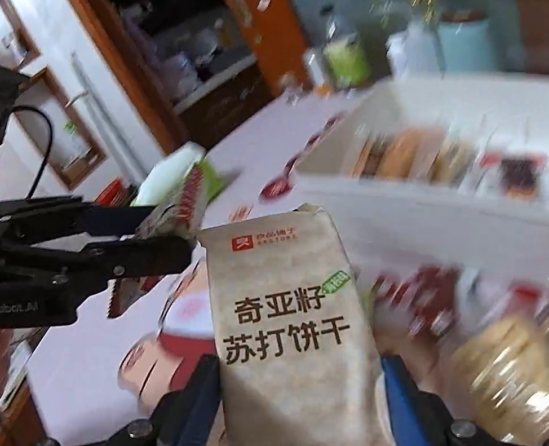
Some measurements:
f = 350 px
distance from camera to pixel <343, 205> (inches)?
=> 11.5 inches
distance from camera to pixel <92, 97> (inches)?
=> 55.2 inches
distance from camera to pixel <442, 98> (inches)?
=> 15.2 inches
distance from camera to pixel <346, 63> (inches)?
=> 24.9 inches
